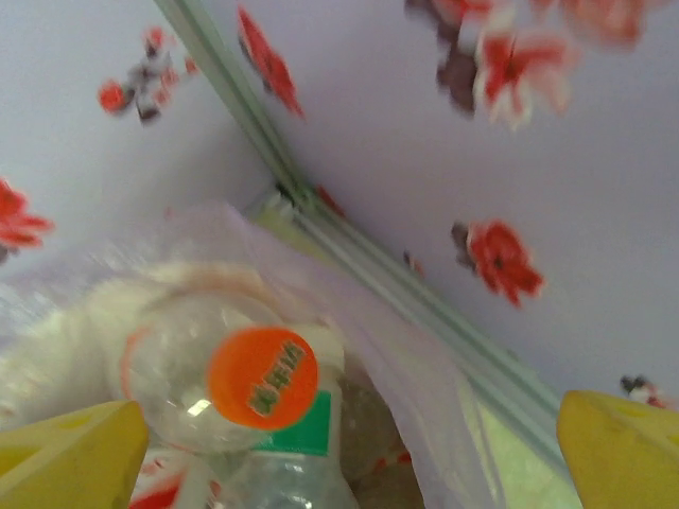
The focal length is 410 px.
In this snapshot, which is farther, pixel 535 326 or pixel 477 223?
pixel 535 326

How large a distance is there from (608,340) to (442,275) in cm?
18.6

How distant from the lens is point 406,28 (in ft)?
0.68

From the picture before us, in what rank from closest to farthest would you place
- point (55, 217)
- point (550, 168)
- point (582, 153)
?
point (582, 153) < point (550, 168) < point (55, 217)

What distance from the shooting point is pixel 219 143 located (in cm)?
53.5

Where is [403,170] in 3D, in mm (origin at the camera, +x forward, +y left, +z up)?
(332, -49, 68)

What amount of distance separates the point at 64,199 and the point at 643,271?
525 mm

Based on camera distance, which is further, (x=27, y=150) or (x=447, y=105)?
(x=27, y=150)

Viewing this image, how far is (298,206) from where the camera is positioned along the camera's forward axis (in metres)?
0.61

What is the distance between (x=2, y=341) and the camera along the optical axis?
0.20m

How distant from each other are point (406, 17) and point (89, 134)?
0.38 m

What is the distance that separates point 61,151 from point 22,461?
0.45 m

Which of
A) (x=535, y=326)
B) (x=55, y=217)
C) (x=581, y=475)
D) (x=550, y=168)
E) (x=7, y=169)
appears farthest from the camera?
(x=55, y=217)

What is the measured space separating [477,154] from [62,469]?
9.15 inches

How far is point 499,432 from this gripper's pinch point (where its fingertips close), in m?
0.36

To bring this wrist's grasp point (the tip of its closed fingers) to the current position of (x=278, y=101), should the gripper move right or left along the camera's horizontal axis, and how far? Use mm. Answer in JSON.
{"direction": "left", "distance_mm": 71}

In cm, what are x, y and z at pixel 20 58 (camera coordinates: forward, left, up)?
(36.1, 28.4, 17.3)

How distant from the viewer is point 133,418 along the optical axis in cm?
9.0

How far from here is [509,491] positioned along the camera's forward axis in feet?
1.21

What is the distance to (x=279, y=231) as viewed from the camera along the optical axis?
1.888ft

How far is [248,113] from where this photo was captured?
0.51 m

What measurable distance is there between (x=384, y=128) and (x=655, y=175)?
18.2 cm

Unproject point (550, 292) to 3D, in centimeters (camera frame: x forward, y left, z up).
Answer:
(29.2, -14.8, -2.6)

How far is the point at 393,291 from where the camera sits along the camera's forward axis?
509 mm

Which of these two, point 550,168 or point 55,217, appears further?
point 55,217

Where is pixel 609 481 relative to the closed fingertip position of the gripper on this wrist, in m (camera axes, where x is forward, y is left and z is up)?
(-0.016, -0.048, -0.006)

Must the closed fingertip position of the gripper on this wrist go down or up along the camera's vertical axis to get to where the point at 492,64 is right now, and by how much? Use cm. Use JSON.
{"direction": "up", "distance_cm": 12.1}
